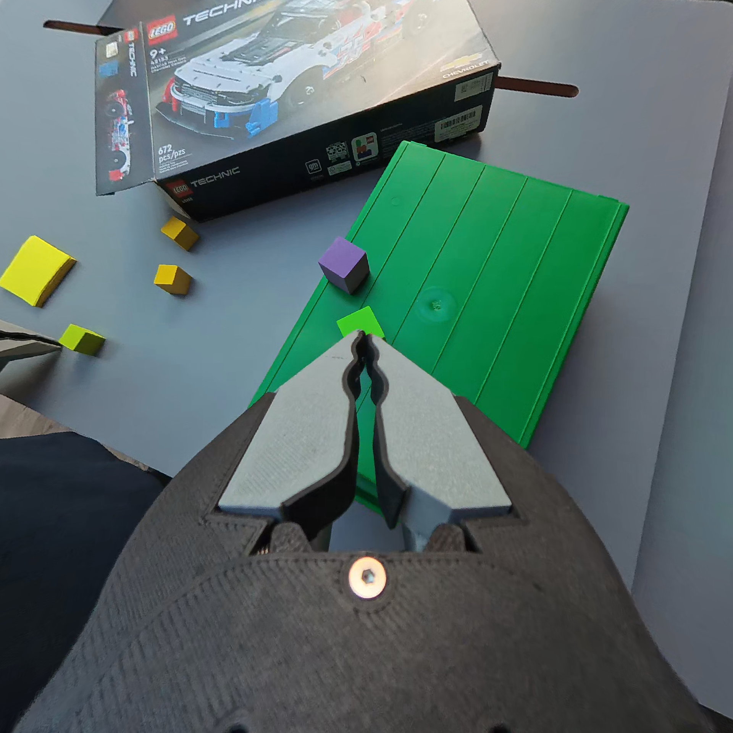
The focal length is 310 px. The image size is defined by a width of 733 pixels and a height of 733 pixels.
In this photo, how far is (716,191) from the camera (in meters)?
0.381

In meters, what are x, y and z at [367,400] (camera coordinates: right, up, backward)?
(0.000, -0.024, -0.217)

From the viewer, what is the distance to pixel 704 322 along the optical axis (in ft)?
1.151

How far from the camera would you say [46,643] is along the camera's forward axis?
183mm

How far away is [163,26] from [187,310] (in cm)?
37.0

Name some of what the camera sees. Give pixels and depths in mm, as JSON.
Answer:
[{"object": "green board", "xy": [496, 277], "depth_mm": 226}, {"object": "bright green cube", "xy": [359, 320], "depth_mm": 206}]

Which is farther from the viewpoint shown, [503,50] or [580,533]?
[503,50]

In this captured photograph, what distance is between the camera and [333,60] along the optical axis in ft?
1.137

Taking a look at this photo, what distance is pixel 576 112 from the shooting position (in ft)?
1.215

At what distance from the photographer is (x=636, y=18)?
1.278 feet

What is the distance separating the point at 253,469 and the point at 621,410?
13.44 inches

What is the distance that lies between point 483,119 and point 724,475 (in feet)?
1.528

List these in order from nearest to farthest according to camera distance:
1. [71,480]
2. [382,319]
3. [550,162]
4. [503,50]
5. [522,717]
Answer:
[522,717] → [382,319] → [71,480] → [550,162] → [503,50]

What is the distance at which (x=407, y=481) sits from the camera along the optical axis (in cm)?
6.9

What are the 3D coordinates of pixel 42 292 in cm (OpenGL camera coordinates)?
(-42.3, 9.7, -40.2)

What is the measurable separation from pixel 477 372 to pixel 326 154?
312mm

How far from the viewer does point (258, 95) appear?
0.350 m

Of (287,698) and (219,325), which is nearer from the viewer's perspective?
(287,698)
